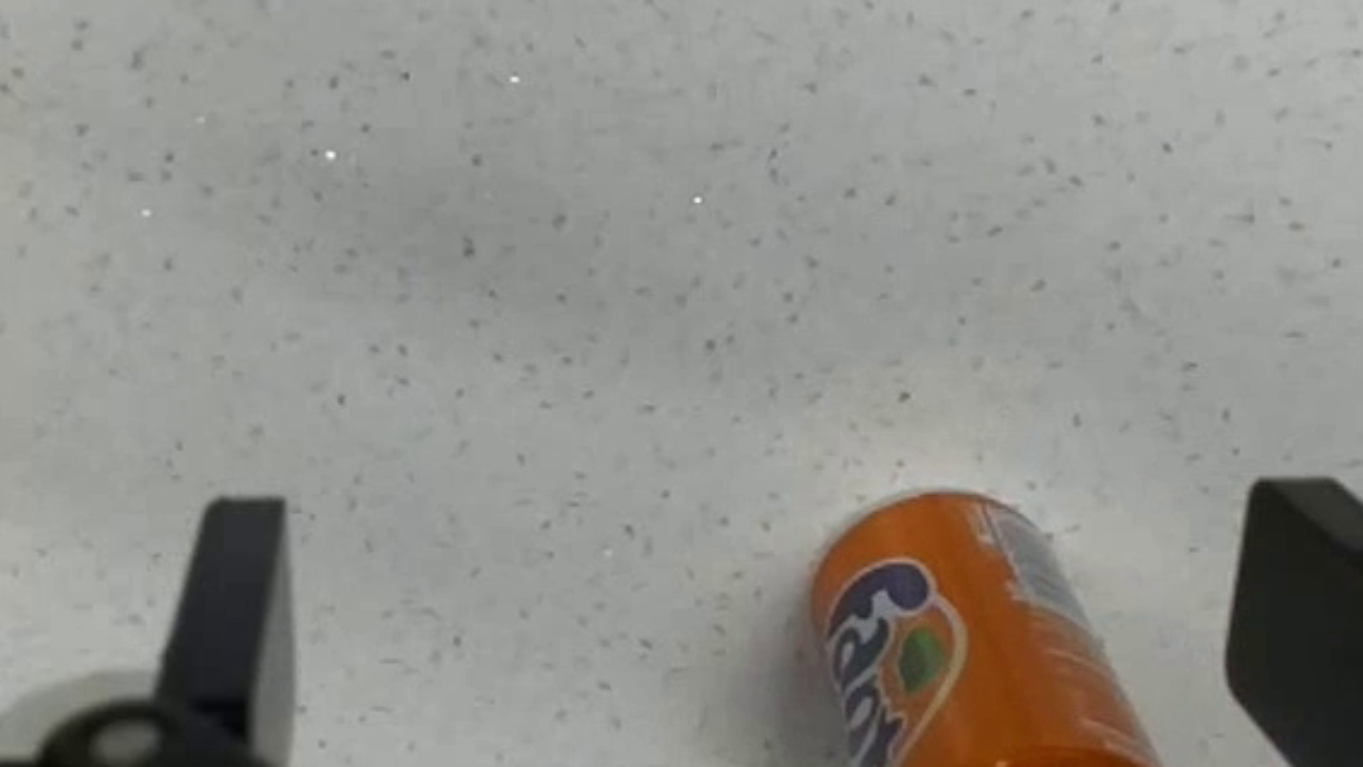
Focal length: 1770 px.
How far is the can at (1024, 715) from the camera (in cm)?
33.6
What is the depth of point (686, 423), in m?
0.396
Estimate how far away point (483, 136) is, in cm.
37.1
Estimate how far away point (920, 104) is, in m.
0.365
